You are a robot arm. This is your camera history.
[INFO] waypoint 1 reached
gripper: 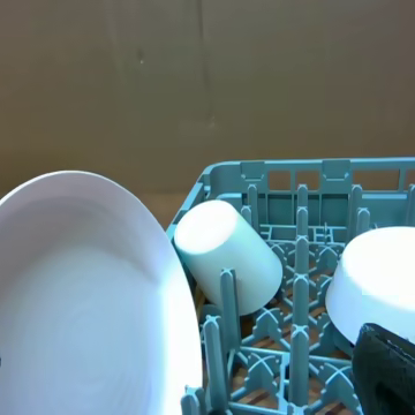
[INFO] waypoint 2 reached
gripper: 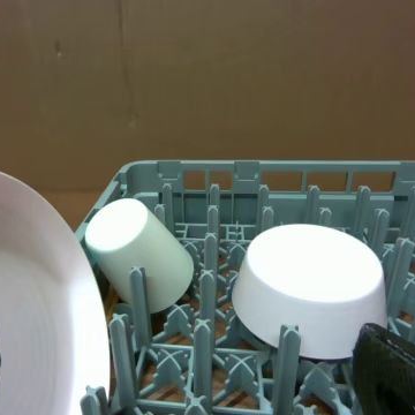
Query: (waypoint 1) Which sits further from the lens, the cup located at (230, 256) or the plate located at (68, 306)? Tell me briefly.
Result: The farther one is the cup.
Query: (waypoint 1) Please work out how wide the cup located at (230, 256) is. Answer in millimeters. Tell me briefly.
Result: I'd say 63 millimetres.
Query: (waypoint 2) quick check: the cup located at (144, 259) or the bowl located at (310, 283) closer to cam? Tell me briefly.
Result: It looks like the bowl is nearer.
